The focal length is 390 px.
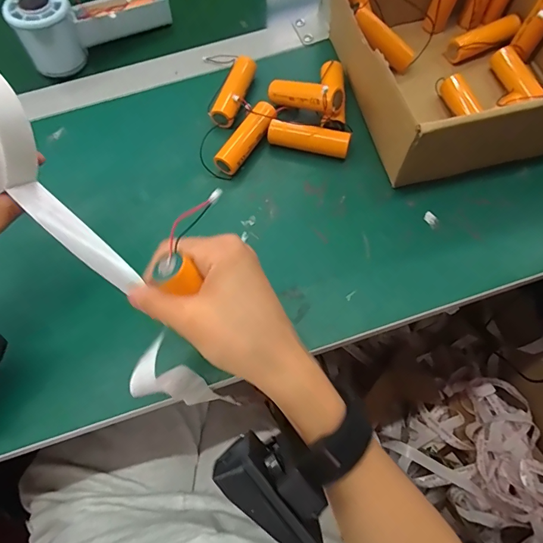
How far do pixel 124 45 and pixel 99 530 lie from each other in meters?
0.491

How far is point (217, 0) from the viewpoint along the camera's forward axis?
32.54 inches

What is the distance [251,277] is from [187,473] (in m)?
0.319

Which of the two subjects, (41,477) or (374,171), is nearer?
(374,171)

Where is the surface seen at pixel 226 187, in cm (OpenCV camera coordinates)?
(-4.1, -7.6, 35.3)

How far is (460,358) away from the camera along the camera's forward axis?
2.560ft

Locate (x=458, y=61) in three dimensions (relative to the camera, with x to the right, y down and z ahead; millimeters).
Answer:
(183, -205, 382)

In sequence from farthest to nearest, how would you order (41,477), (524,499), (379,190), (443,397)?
1. (443,397)
2. (524,499)
3. (41,477)
4. (379,190)

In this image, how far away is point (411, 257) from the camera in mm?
317

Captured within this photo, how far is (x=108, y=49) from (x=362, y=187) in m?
0.317

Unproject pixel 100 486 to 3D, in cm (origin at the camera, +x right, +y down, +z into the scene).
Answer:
(-16.9, 21.3, 38.8)

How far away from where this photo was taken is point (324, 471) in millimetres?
215

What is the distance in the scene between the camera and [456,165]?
32.7 cm

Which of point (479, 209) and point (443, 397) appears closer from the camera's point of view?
point (479, 209)

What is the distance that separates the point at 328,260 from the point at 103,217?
0.211 metres

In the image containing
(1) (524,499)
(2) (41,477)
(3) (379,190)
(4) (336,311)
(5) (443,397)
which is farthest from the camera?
(5) (443,397)

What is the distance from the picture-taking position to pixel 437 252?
1.040 ft

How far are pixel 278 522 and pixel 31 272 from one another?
262 mm

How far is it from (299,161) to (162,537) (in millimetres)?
356

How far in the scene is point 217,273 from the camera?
8.31 inches

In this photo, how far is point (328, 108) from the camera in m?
0.327

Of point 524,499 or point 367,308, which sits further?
point 524,499

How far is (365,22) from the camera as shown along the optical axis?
0.346 metres
